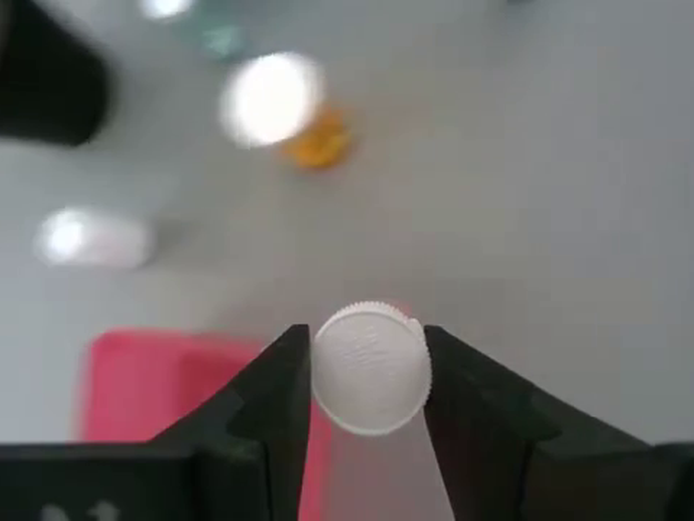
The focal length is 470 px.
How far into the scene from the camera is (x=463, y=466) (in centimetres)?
8.1

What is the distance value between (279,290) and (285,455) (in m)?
0.217

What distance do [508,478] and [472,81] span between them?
24.2cm

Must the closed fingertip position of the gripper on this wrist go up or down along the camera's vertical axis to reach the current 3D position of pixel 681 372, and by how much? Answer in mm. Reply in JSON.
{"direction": "down", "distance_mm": 33}

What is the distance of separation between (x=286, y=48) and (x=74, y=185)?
0.625ft

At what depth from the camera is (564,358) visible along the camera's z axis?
0.794 feet

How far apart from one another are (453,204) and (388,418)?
0.185 meters

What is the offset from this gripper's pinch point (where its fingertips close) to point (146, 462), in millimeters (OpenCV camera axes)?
(-20, -5, -76)

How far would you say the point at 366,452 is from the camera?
267 mm

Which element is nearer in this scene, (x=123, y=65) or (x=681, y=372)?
(x=681, y=372)

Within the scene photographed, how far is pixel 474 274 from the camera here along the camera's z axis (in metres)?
0.257

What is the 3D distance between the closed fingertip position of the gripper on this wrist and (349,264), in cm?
16.8

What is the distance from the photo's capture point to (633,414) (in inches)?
9.12

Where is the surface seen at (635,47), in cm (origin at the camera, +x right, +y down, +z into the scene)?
(14.5, -10.8, 24.2)

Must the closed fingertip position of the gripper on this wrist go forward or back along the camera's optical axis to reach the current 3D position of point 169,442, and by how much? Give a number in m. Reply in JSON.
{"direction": "back", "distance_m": 0.053}

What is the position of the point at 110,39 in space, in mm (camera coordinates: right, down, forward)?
(-178, -166, 342)

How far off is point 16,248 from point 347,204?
274mm

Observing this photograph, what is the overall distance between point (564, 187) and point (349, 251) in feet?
0.393

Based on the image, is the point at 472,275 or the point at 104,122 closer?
the point at 472,275

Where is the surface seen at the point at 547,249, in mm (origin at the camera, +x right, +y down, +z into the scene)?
(103, -6, 248)

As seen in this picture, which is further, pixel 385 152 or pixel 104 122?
pixel 104 122

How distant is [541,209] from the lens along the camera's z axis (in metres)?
0.250

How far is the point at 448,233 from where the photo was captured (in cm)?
26.2

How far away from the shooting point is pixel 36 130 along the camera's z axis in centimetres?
29.7

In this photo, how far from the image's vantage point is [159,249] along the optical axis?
1.036ft
